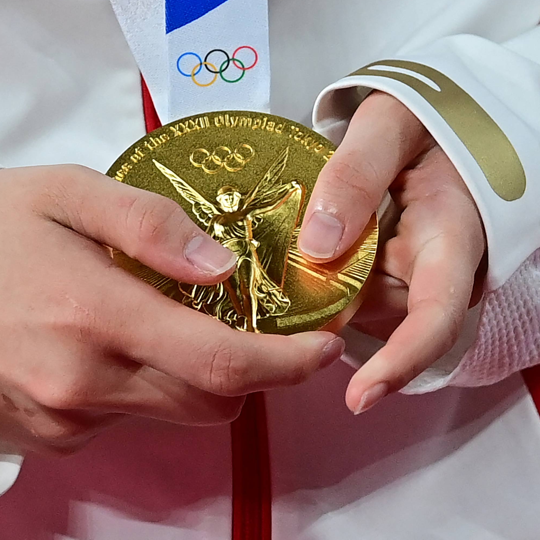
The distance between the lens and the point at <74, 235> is 34.8 cm.
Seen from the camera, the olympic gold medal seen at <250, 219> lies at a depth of 36.6 cm.
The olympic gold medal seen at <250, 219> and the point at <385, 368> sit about 7.4 cm from each other.
